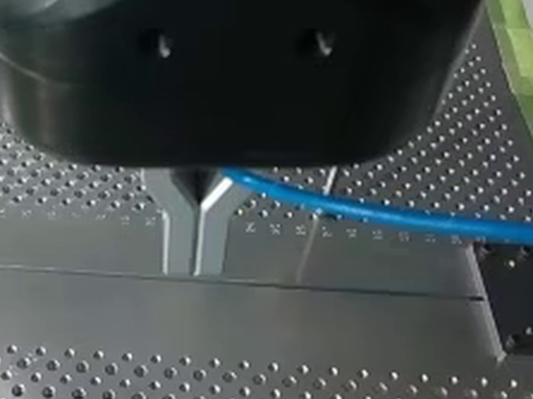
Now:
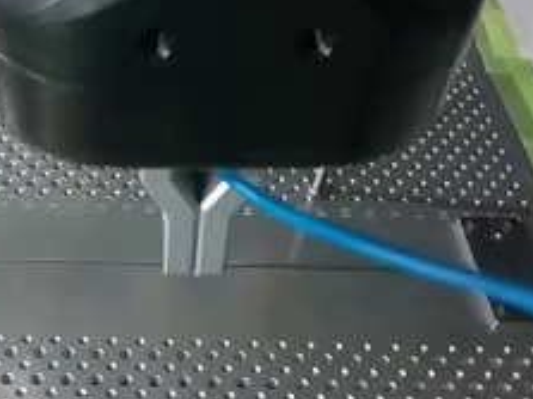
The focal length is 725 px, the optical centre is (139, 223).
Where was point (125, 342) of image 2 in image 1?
[111, 357]
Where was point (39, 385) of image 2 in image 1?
[20, 397]
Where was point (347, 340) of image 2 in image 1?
[344, 365]
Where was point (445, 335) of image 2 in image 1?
[448, 365]
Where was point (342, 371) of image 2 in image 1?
[336, 398]
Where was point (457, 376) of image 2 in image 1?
out of view
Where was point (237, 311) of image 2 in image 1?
[230, 330]
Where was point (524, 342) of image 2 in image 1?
out of view
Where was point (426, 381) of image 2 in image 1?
out of view
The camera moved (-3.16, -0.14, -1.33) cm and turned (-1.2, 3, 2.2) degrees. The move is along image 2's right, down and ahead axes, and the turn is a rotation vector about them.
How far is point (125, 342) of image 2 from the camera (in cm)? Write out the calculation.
In image 1: (111, 357)
Lens distortion: small
Without the rotation = (111, 357) rotated by (1.2, -3, -2.2) degrees = (78, 343)
Shift in x = 78 - 125 = -47 px
Pixels from centre = 78 - 139 = -61 px
Depth = (focal length * move right - pixels from centre * move ahead) / shift = (725 * (-3.16) - (-61) * (-1.33)) / (-47) = (-2291 - 81.13) / (-47) = -2372.13 / (-47) = 50.5 cm
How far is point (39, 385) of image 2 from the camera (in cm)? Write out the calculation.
In image 1: (20, 397)
Lens distortion: small
Without the rotation = (20, 397) rotated by (1.2, -3, -2.2) degrees = (-12, 388)
Shift in x = -12 - 39 = -51 px
Pixels from centre = -12 - 139 = -151 px
Depth = (focal length * move right - pixels from centre * move ahead) / shift = (725 * (-3.16) - (-151) * (-1.33)) / (-51) = (-2291 - 200.83) / (-51) = -2491.83 / (-51) = 48.9 cm
